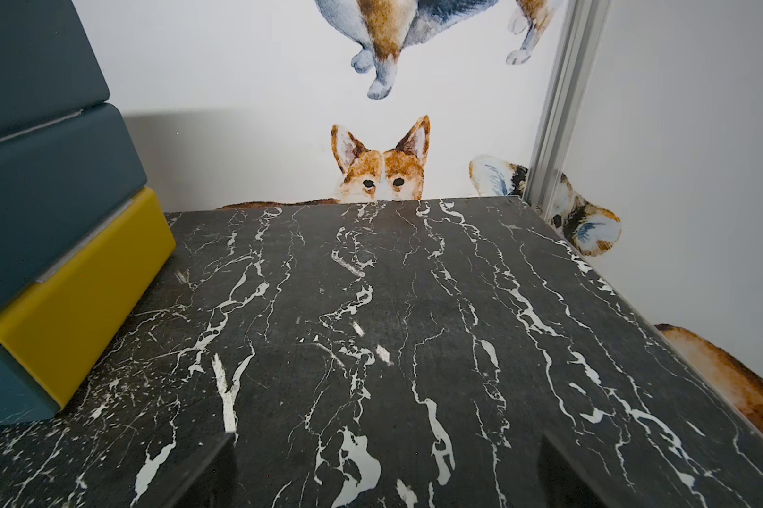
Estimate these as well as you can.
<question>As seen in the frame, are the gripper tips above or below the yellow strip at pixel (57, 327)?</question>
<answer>Below</answer>
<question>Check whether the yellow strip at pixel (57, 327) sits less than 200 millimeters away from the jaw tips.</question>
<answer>No</answer>
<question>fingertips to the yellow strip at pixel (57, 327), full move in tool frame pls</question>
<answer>Left 228 millimeters, down 43 millimeters and forward 112 millimeters</answer>
